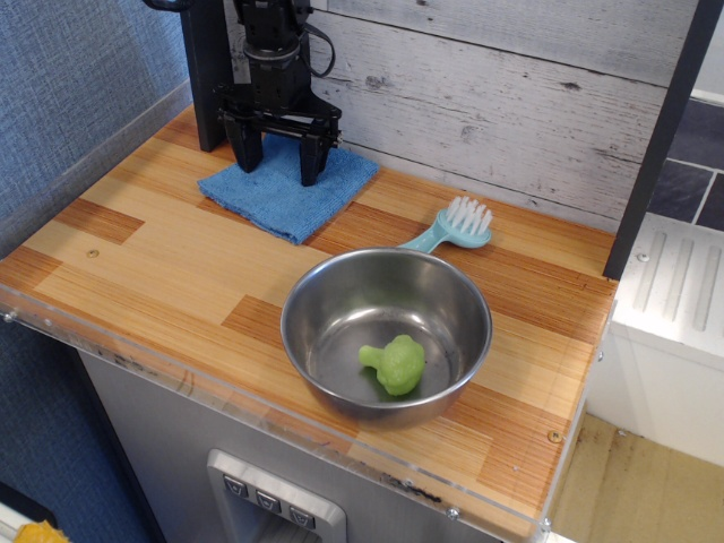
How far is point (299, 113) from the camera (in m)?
0.51
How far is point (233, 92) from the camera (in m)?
0.53
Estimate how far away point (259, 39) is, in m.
0.48
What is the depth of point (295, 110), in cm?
51.2
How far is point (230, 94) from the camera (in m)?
0.53
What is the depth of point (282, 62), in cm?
48.1
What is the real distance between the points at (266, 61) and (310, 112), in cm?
5.1
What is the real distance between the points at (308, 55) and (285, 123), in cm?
5.3
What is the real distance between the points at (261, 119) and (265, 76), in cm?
4.5
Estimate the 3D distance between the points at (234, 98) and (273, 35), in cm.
7.3
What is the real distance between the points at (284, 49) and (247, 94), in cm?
6.2
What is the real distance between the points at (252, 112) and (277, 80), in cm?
5.4
